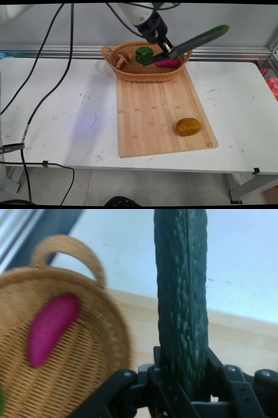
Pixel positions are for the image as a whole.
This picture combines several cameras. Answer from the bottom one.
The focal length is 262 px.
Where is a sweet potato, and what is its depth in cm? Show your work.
Position in the image: (51, 326)
Edge pixels: (27, 356), (73, 294)
Span in pixels = sqrt((73 - 27)^2 + (356 - 294)^2) = 77 px
Actual span: about 10.4 cm
Depth = focal length * actual span / span in pixels = 262 * 10.4 / 77 = 35.4 cm
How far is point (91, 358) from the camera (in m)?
0.378
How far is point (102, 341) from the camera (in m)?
0.386
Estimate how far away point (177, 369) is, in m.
0.140
